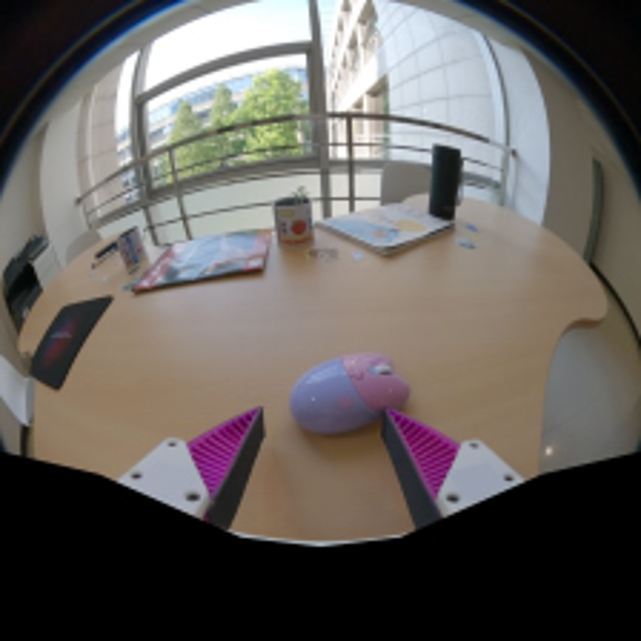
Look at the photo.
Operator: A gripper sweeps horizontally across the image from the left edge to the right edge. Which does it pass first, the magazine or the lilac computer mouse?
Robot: the magazine
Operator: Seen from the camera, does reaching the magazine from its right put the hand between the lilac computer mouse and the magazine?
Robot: yes
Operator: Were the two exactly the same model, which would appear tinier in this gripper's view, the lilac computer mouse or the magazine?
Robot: the magazine
